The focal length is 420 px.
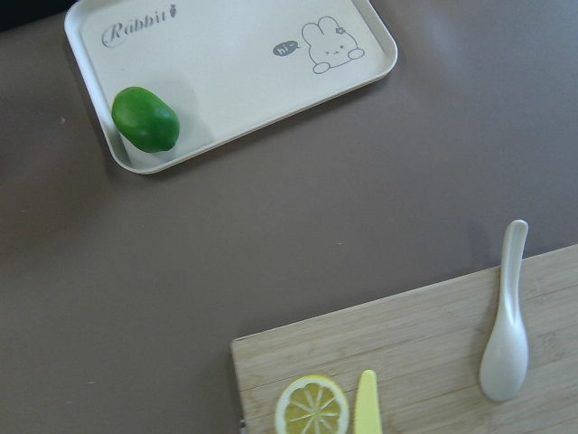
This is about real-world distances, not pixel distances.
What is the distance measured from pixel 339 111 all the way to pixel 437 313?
21.3 centimetres

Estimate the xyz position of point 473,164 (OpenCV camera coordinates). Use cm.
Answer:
(18.0, -5.3, 40.8)

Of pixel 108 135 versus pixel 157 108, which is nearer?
pixel 157 108

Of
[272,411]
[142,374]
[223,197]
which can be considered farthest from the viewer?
[223,197]

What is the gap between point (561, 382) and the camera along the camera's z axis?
336 mm

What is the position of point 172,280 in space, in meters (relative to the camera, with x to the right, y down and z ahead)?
(-0.104, 0.055, 0.372)

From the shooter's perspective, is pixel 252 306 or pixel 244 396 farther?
pixel 252 306

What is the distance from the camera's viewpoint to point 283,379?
13.15 inches

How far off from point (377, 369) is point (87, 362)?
0.789 ft

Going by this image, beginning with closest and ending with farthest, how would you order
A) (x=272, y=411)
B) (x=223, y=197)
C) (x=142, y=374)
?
(x=272, y=411)
(x=142, y=374)
(x=223, y=197)

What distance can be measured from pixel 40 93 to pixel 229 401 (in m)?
0.351

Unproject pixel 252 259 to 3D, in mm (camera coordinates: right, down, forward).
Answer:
(-33, 36, 378)

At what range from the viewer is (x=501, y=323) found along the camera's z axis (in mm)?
338

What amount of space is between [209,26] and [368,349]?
358 mm

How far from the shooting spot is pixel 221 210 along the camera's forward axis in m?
0.390

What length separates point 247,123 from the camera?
16.19 inches

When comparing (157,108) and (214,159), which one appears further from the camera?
(214,159)

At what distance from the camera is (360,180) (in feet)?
1.318

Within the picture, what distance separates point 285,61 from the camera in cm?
43.2

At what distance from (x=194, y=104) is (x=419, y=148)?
22.6 centimetres

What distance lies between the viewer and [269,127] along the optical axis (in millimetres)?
415

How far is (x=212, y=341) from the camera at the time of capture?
0.358 meters

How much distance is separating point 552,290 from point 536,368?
68 millimetres
